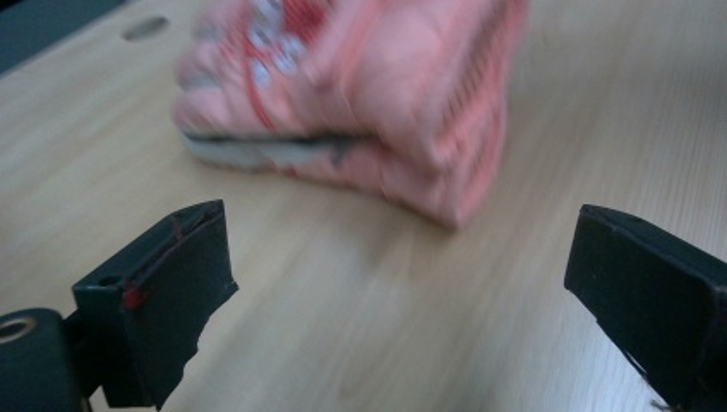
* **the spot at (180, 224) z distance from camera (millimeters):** 76
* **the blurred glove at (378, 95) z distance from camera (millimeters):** 153
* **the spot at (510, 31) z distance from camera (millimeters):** 170
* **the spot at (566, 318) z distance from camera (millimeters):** 152
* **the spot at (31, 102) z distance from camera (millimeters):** 337
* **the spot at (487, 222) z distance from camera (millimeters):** 185
